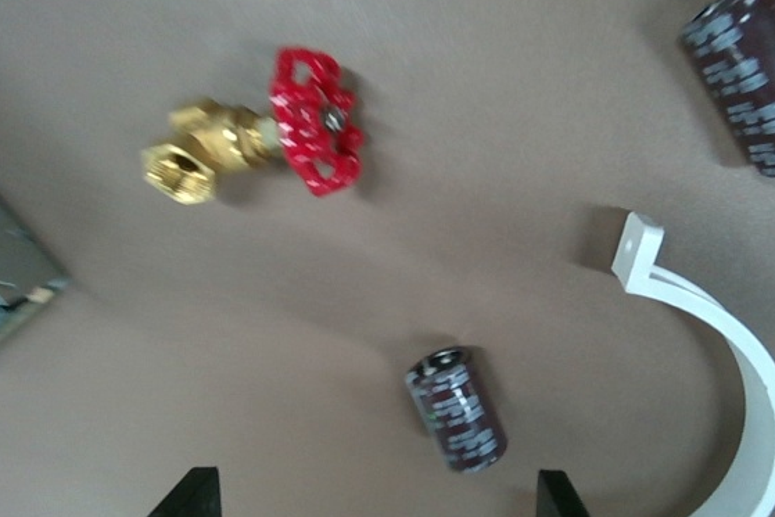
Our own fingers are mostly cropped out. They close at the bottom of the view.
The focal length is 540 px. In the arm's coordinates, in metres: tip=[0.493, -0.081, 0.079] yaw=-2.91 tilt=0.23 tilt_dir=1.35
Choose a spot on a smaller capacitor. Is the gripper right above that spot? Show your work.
Smaller capacitor: pixel (458, 409)
Going straight down, the gripper lands at: (408, 377)
Gap right in the image: about 0.023 m
Gap up in the image: about -0.002 m
Image right, in the arm's axes = (cos(yaw), sin(yaw)) = (cos(-2.91), sin(-2.91)) = (-0.973, -0.230)
Image up, in the arm's axes = (-sin(yaw), cos(yaw)) = (0.230, -0.973)
Move = gap right * image right + gap up * image up = 0.023 * (-0.973, -0.230) + (-0.002) * (0.230, -0.973) = (-0.023, -0.003) m
Target = tip + move = (0.493, -0.081) + (-0.023, -0.003) = (0.470, -0.084) m
Length of the move = sqrt((-0.023)^2 + (-0.003)^2) = 0.023 m
Lined up (within 0.02 m)? 0.023 >= 0.02, so no
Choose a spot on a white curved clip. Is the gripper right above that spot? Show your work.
White curved clip: pixel (767, 428)
Going straight down, the gripper lands at: (408, 377)
Gap right in the image: about 0.149 m
Gap up in the image: about -0.010 m
Image right, in the arm's axes = (cos(yaw), sin(yaw)) = (cos(-2.91), sin(-2.91)) = (-0.973, -0.230)
Image up, in the arm's axes = (-sin(yaw), cos(yaw)) = (0.230, -0.973)
Move = gap right * image right + gap up * image up = 0.149 * (-0.973, -0.230) + (-0.010) * (0.230, -0.973) = (-0.147, -0.025) m
Target = tip + move = (0.493, -0.081) + (-0.147, -0.025) = (0.346, -0.106) m
Length of the move = sqrt((-0.147)^2 + (-0.025)^2) = 0.149 m
Lined up (within 0.02 m)? 0.149 >= 0.02, so no
